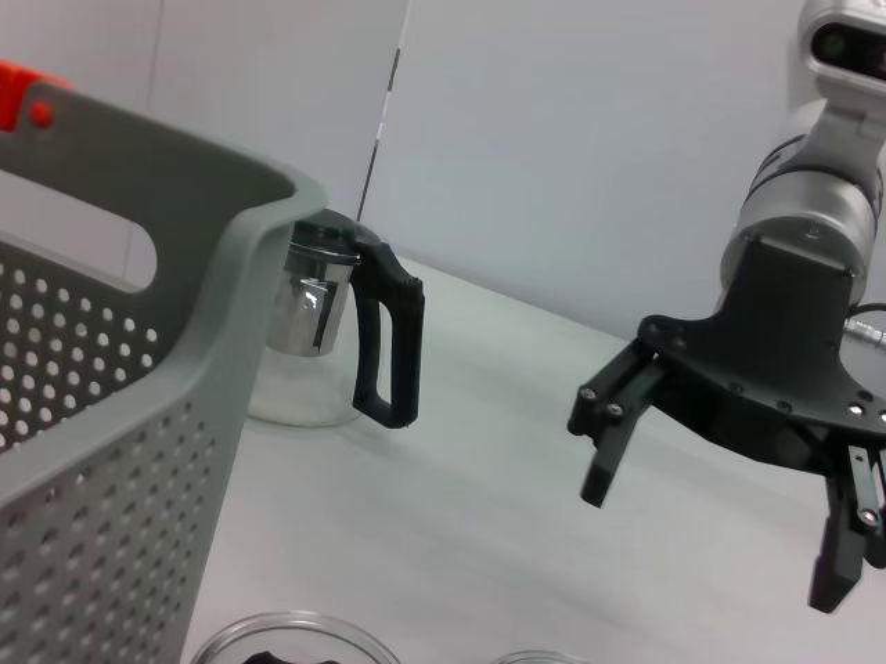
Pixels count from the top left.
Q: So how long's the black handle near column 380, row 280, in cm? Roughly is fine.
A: 11 centimetres
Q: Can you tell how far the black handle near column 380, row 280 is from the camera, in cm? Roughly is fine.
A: 48 centimetres
